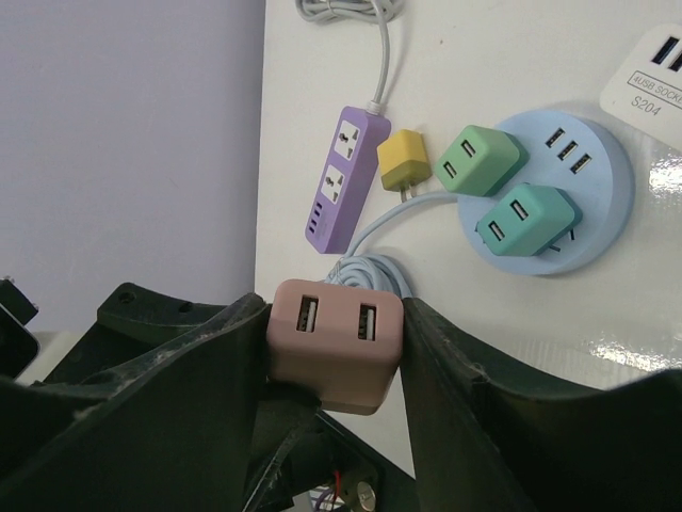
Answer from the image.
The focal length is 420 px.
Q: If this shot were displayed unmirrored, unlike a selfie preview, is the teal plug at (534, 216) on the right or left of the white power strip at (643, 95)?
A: left
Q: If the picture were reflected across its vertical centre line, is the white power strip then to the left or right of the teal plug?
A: left
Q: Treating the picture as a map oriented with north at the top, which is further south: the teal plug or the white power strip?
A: the teal plug
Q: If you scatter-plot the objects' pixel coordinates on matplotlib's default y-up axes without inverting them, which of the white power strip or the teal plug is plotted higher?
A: the teal plug
